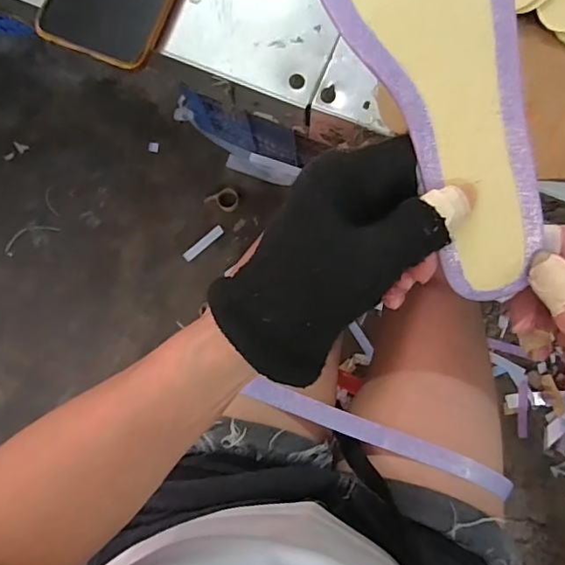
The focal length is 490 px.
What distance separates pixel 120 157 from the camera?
3.612 ft

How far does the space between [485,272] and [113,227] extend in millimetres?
994

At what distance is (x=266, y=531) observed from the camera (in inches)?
13.27

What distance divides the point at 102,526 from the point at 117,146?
969mm

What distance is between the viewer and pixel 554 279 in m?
0.197

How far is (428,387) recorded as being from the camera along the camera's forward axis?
0.453 metres

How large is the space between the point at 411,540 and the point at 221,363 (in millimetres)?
249

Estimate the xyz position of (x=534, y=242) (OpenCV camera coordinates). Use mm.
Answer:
(109, -17, 203)

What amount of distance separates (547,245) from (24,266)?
107.9 cm

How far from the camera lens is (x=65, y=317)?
1056 millimetres

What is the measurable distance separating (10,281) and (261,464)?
0.876 m

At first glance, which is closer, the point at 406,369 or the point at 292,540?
the point at 292,540

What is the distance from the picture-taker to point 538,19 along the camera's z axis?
1.039ft

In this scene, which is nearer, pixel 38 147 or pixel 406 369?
pixel 406 369

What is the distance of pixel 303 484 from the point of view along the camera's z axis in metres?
0.384

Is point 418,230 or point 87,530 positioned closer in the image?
point 418,230

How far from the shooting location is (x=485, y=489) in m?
0.399

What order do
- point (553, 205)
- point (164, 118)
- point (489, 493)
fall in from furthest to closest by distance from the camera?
point (164, 118) → point (489, 493) → point (553, 205)

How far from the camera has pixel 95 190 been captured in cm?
109.9

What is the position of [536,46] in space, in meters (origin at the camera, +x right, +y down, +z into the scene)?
(0.171, -0.156, 0.321)

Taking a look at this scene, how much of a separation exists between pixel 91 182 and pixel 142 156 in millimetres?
120

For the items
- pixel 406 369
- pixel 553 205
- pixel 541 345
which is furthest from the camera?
pixel 406 369

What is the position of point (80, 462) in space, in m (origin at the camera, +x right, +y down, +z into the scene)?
(-0.095, 0.087, 0.244)
